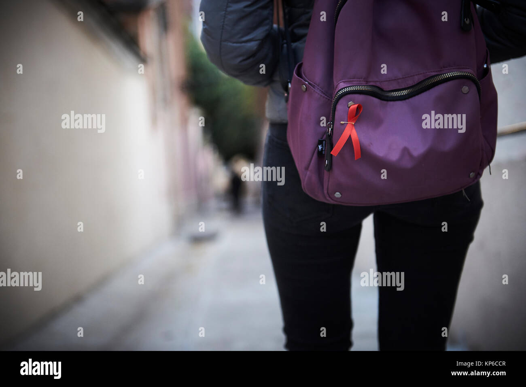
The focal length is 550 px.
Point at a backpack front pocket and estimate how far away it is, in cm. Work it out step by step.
Location: (404, 140)
Edge pixels: (325, 171), (478, 110)
Size in pixels = √((478 - 325)² + (171 - 110)²) = 165 px
True size ≈ 23.3 cm
Depth = focal length × true size / size in pixels = 550 × 23.3 / 165 = 77.7 cm
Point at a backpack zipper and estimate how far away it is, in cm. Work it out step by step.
Location: (391, 96)
Edge pixels: (328, 123), (470, 73)
Size in pixels = √((470 - 328)² + (123 - 73)²) = 151 px
True size ≈ 21.2 cm
Depth = focal length × true size / size in pixels = 550 × 21.2 / 151 = 77.2 cm
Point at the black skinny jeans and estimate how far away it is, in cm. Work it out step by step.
Location: (335, 255)
Edge pixels: (266, 233), (457, 285)
Size in pixels = √((457 - 266)² + (285 - 233)²) = 198 px
True size ≈ 33.3 cm
Depth = focal length × true size / size in pixels = 550 × 33.3 / 198 = 92.5 cm
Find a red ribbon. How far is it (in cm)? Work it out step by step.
Location: (350, 132)
Edge pixels: (336, 155), (357, 103)
Size in pixels = √((357 - 336)² + (155 - 103)²) = 56 px
True size ≈ 7.7 cm
Depth = focal length × true size / size in pixels = 550 × 7.7 / 56 = 75.6 cm
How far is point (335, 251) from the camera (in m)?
0.92
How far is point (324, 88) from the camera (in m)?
0.81
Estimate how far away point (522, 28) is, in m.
0.84
